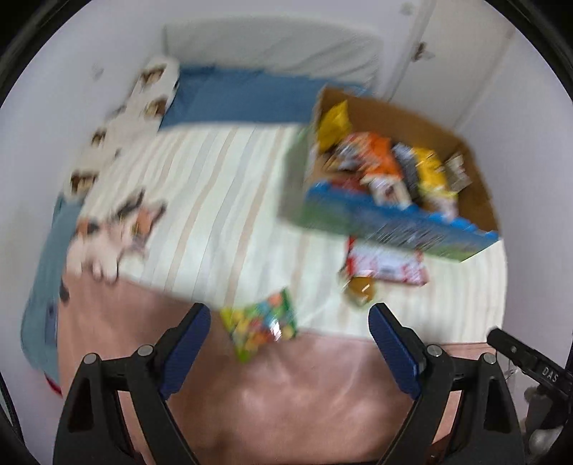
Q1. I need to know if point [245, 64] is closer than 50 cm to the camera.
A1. No.

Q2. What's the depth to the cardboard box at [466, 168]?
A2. About 31.0 cm.

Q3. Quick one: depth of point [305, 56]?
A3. About 105.8 cm.

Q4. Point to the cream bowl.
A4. Not in view.

